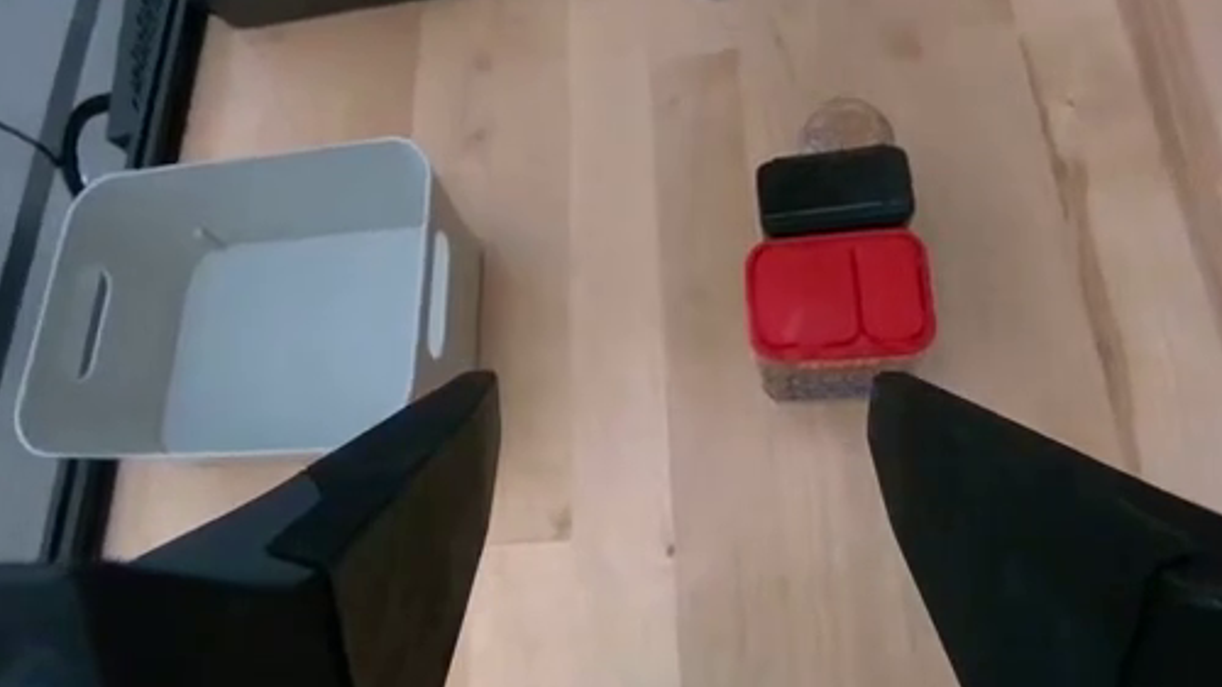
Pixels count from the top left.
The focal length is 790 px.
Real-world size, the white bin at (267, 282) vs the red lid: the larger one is the white bin.
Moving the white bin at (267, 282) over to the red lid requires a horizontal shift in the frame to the right.
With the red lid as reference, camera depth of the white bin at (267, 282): farther.
